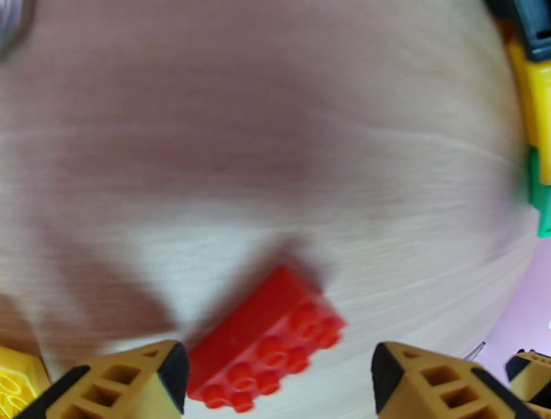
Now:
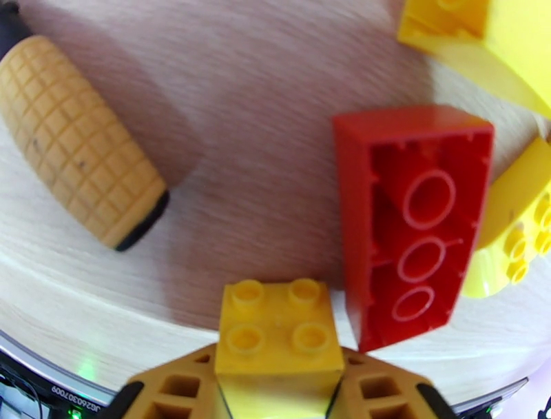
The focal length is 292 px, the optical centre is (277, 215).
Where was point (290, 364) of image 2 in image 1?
out of view
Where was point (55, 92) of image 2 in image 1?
out of view
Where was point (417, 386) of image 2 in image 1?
on the gripper
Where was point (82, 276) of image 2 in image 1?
out of view
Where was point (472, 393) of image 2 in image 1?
out of view
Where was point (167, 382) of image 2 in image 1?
on the gripper
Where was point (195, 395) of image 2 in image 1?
on the gripper
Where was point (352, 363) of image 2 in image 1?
on the gripper
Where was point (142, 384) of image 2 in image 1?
on the gripper
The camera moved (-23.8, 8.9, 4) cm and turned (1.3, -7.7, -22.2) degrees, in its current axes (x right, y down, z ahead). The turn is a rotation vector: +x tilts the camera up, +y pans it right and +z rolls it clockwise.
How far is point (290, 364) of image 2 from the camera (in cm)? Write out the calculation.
Match in image 1: out of view, so can't triangulate
Depth by eye ≈ 6.2 cm
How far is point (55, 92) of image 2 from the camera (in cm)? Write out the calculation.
Match in image 1: out of view, so can't triangulate
Depth by eye ≈ 3.8 cm
